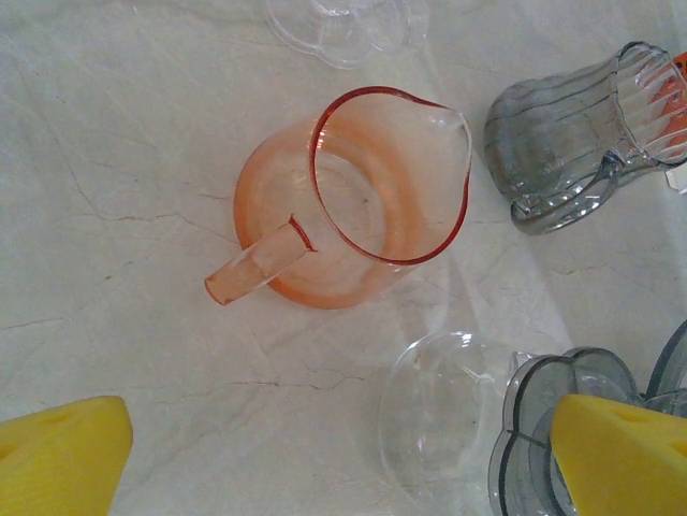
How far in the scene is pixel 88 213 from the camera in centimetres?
20.0

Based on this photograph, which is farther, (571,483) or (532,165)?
(532,165)

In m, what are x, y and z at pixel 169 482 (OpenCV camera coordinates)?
(-0.079, 0.105, 0.197)

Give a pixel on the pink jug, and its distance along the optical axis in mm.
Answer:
[344,204], 256 mm

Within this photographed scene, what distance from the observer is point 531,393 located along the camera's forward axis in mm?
164

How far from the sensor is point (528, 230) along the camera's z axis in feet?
0.859

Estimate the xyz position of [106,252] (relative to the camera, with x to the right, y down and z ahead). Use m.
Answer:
(-0.111, -0.003, 0.201)

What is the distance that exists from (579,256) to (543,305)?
0.196 ft

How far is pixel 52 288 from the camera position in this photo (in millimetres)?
190

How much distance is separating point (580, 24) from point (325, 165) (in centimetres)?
30.6

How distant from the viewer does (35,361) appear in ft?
0.601

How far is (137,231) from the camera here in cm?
20.8

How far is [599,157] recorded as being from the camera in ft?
0.779

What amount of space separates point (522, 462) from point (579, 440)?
8.6 centimetres

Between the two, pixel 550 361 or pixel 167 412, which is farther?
pixel 167 412

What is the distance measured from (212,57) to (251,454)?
0.708 ft

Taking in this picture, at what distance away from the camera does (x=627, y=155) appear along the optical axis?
0.765ft

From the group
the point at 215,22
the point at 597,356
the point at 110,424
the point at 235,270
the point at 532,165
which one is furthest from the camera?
the point at 532,165
